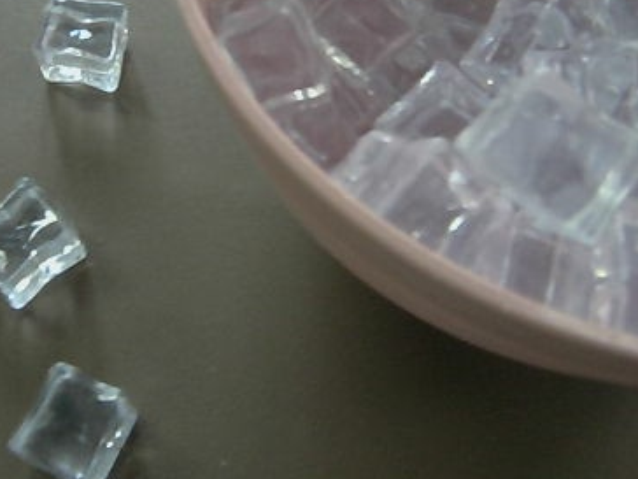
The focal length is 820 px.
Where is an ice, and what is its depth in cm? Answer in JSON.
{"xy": [74, 434], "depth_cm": 19.7}
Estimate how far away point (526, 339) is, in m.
0.13
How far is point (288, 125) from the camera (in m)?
0.18
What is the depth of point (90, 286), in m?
0.22
